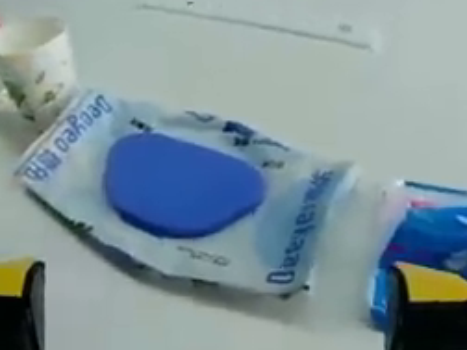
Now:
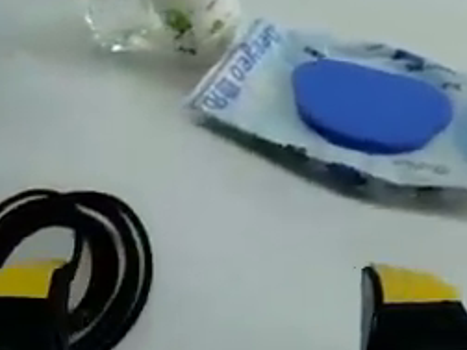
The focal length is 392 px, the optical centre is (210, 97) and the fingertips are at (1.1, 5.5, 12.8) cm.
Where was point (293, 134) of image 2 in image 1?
[90, 210]
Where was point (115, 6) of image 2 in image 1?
out of view
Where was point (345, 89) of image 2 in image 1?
[155, 167]
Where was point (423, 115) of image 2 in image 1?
[227, 198]
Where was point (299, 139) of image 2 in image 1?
[92, 217]
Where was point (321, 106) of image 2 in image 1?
[123, 184]
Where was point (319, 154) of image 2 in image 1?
[103, 235]
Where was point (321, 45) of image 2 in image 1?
[149, 117]
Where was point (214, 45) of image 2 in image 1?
[48, 114]
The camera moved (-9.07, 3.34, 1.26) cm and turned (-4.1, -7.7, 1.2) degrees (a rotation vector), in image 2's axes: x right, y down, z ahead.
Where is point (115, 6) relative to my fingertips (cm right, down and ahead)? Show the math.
In image 1: out of view, so can't triangulate
Depth by eye ≈ 32.0 cm
Right of the camera ≈ -8.1 cm
Down from the camera ≈ -7.8 cm
Offset = (right, down, depth) − fingertips = (-8.1, -7.8, 32.0) − (1.1, 5.5, 12.8) = (-9.2, -13.3, 19.2) cm
Is that point where the fingertips would close? no
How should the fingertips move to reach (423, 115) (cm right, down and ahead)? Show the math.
In image 1: (227, 198)
Lens distortion: too large to triangulate
Depth by eye ≈ 21.9 cm
Right of the camera ≈ 13.3 cm
Down from the camera ≈ 1.1 cm
Offset = (right, down, depth) − fingertips = (13.3, 1.1, 21.9) − (1.1, 5.5, 12.8) = (12.2, -4.4, 9.1) cm
Is that point where the fingertips would close? no
